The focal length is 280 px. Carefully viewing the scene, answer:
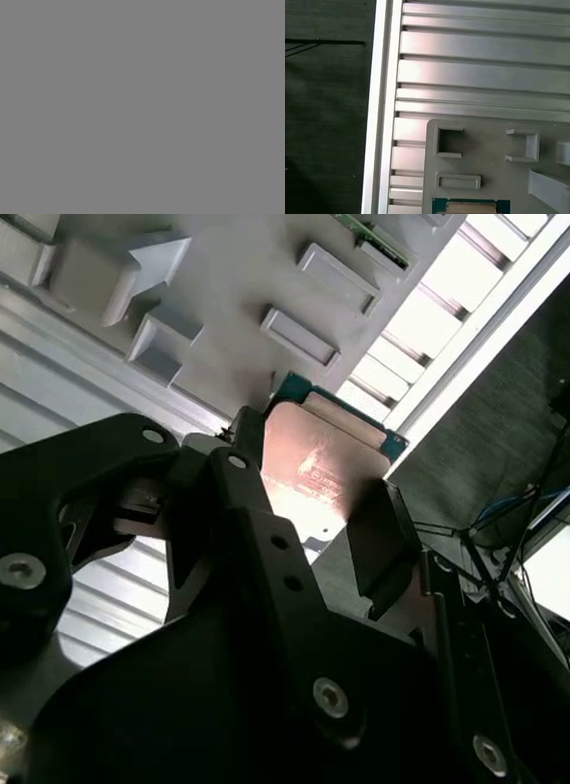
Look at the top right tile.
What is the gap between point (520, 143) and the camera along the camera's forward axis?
0.356 meters

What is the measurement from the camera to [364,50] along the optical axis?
4.202 feet

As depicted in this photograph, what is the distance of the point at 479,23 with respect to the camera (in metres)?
0.385

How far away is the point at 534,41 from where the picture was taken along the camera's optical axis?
0.375 metres

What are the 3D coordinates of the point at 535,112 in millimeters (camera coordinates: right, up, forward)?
(149, -8, 365)

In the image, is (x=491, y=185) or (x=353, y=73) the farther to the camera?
(x=353, y=73)

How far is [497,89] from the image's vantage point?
1.224ft

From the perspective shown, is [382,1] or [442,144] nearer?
[442,144]

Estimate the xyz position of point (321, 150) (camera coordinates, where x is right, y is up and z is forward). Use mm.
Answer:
(-466, -192, 1239)

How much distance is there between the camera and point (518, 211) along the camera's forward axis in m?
0.347

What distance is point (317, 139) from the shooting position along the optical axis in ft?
4.091

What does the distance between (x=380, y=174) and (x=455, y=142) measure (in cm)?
11.2

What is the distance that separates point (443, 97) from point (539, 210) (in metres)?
0.200

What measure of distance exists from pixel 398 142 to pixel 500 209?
238mm

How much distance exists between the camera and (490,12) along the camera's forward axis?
15.16 inches

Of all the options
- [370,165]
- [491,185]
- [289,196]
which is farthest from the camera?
[289,196]

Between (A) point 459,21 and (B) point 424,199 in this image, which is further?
(A) point 459,21

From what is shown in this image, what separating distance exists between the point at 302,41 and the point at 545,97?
3.389 feet

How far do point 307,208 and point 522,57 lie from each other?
1.180 m

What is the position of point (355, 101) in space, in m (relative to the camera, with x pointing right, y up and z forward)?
(-0.315, 0.020, 1.254)

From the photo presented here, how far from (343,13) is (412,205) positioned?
1155mm

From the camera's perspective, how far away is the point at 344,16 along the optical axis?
131.3 cm

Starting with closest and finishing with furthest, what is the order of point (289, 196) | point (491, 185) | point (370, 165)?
point (491, 185)
point (370, 165)
point (289, 196)
